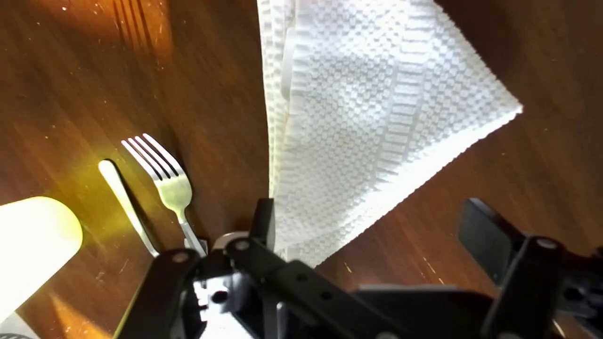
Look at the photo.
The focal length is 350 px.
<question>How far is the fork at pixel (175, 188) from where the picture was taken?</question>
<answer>0.262 m</answer>
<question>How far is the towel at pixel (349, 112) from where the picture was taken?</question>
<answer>0.200 m</answer>
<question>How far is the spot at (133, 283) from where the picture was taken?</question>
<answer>0.305 m</answer>
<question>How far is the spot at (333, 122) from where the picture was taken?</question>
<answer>0.203 m</answer>
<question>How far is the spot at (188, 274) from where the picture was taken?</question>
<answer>0.099 m</answer>
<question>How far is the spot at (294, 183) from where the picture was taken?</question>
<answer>0.212 m</answer>
